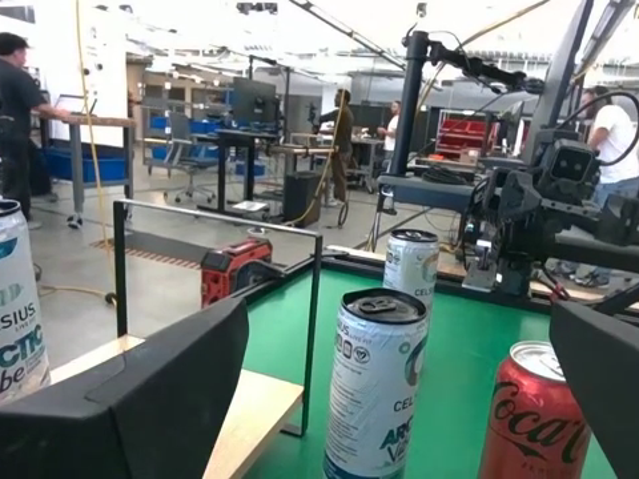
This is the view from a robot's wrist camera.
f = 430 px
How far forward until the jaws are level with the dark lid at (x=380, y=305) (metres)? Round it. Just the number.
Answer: 0.14
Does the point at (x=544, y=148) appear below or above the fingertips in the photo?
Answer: Above.
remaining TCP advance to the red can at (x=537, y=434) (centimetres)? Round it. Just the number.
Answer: 11
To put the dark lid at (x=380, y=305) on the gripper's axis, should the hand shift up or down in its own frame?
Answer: down
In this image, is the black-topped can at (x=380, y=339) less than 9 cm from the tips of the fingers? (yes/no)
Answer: No.
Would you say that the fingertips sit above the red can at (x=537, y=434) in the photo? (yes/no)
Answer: Yes.
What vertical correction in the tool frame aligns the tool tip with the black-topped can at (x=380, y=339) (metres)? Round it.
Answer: down: 0.08
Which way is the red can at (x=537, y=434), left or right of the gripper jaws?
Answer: right
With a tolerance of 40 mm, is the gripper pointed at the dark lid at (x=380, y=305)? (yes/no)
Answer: No.
